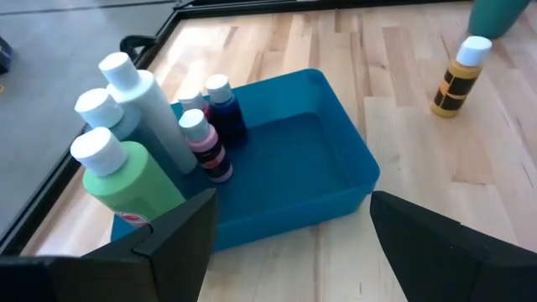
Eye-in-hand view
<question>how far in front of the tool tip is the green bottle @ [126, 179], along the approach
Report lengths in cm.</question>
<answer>Approx. 7.4 cm.</answer>
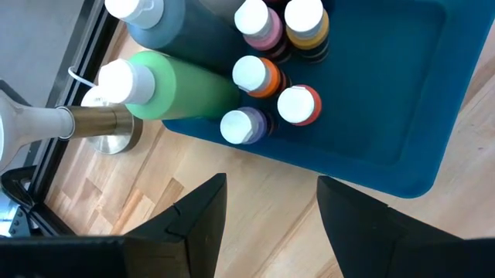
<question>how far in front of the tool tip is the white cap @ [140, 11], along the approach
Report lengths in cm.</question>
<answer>Approx. 6.9 cm.</answer>
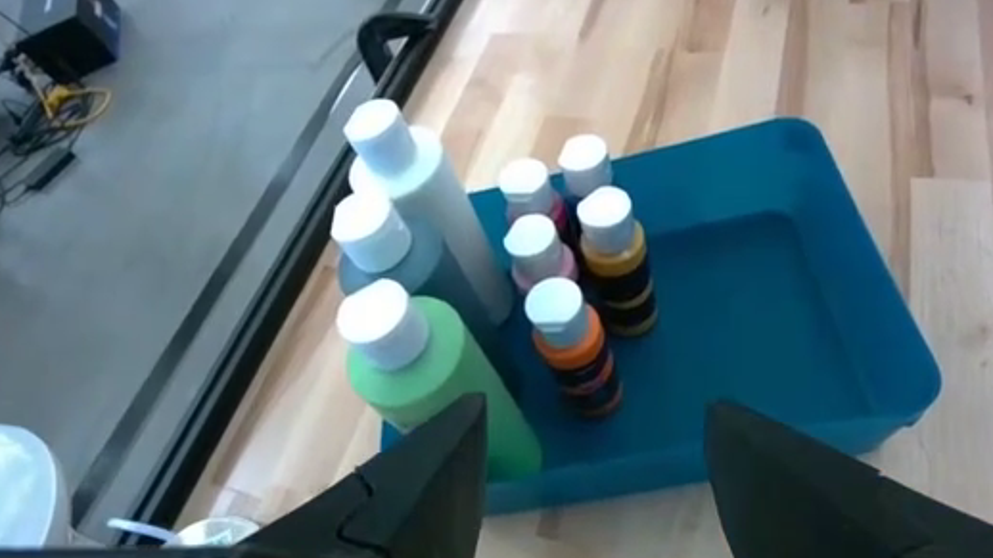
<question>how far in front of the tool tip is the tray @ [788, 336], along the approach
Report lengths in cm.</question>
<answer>Approx. 23.1 cm.</answer>
